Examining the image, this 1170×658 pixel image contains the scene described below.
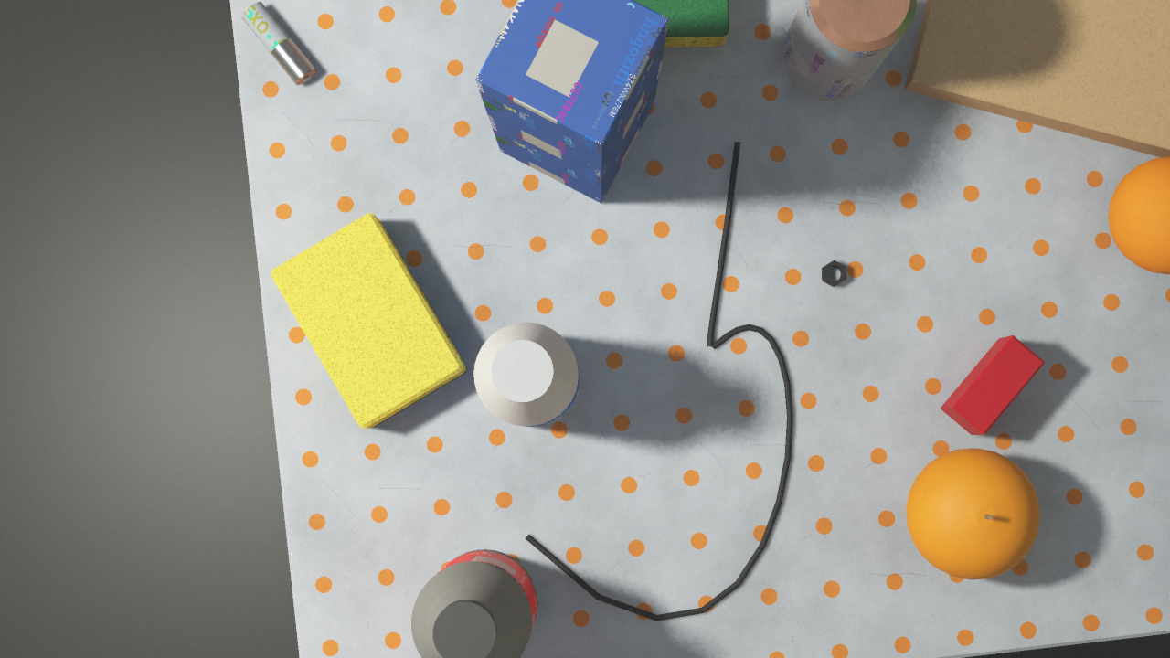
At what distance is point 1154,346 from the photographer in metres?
0.973

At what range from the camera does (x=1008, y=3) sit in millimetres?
961

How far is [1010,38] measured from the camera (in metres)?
0.960

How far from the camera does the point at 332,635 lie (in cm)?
96.7

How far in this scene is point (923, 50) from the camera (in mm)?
960

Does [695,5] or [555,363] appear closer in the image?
[555,363]

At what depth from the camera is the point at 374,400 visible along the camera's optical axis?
942 millimetres

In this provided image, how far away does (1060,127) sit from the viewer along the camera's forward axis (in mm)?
971

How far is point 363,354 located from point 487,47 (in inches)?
7.51

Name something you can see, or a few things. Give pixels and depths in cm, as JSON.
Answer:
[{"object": "nut", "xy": [839, 268], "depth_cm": 97.2}, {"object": "can", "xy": [842, 43], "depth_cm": 85.2}]

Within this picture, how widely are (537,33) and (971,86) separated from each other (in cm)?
29.4

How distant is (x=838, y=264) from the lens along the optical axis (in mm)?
970

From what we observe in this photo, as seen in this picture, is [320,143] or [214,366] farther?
[214,366]

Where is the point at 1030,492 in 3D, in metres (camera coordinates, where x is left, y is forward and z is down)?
(-0.236, 0.917, 0.086)

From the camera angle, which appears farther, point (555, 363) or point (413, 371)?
point (413, 371)

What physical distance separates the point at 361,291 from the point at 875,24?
309 mm

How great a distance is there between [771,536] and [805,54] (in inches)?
10.52

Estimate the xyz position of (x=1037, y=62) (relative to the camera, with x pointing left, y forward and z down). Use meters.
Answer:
(-0.250, 0.959, -0.147)
